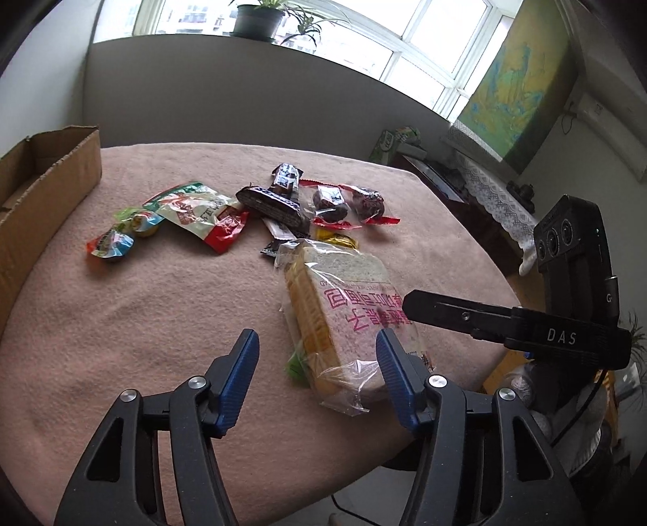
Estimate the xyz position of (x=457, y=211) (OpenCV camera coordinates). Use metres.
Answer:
(0.518, -0.215, 0.811)

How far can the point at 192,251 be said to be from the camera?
18.3cm

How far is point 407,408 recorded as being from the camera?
70mm

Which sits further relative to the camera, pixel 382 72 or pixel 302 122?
pixel 382 72

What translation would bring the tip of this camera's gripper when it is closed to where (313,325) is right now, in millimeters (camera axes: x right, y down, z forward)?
(-3, -2, 9)

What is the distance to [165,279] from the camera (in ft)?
0.510

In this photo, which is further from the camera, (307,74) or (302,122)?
(302,122)

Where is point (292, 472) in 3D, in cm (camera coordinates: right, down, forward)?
(-1.5, 11.3, 10.4)

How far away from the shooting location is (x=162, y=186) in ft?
0.716

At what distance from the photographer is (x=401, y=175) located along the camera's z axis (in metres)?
0.492

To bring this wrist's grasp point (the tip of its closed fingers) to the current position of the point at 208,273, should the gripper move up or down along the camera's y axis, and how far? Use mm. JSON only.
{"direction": "up", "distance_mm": 32}

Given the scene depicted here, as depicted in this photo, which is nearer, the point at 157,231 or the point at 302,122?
the point at 157,231

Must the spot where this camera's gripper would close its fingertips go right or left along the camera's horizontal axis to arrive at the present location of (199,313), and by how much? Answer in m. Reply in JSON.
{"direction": "left", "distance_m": 0.079}

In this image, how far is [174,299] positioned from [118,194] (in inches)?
5.92

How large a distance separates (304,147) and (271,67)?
0.337 m

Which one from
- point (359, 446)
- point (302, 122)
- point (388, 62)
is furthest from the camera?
point (388, 62)

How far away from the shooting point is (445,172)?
1052 mm

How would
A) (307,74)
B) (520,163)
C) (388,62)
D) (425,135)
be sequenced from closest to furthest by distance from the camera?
(307,74)
(425,135)
(388,62)
(520,163)

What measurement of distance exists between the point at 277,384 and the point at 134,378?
3.50 inches

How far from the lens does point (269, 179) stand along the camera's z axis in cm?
29.4

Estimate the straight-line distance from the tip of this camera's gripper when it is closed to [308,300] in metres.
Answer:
0.023

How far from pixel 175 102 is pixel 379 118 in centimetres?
74.7

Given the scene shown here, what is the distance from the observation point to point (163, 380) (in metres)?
0.112

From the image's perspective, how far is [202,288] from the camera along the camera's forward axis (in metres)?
0.163

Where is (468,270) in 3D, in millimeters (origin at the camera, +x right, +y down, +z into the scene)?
(220, 3, 319)

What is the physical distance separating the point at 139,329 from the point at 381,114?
1.030 meters

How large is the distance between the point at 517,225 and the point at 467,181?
0.361m
